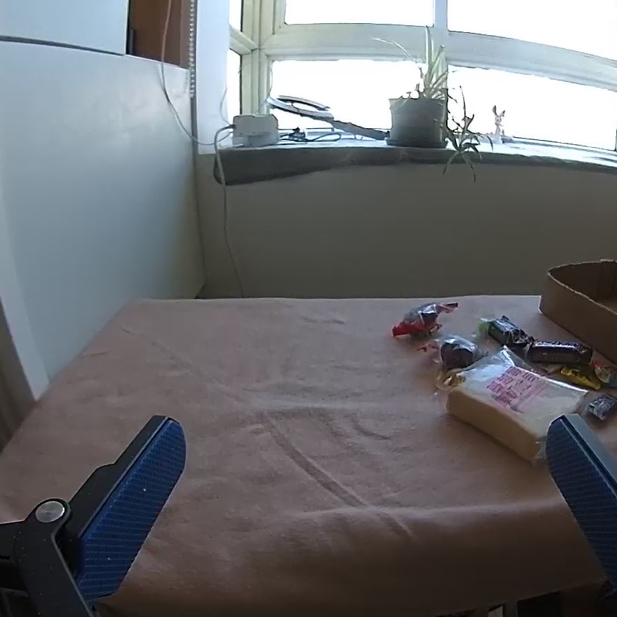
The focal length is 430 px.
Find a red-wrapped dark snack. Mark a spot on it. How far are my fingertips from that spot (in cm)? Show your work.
Where the fingertips would meet: pixel (366, 403), depth ~ 13.1 cm
Red-wrapped dark snack: pixel (419, 322), depth ~ 50.0 cm
Forward = object depth - fingertip depth = 50.0 - 13.1 = 36.9 cm
Right of the fingertips ~ 6.1 cm
Down from the fingertips ~ 0.1 cm
Total distance = sqrt(forward**2 + right**2 + down**2) = sqrt(36.9**2 + 6.1**2 + 0.1**2) = 37.4 cm
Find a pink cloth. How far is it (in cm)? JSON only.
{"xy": [330, 496], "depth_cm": 29.1}
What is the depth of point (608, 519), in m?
0.071
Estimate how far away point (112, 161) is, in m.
0.545
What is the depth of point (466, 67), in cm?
153.6
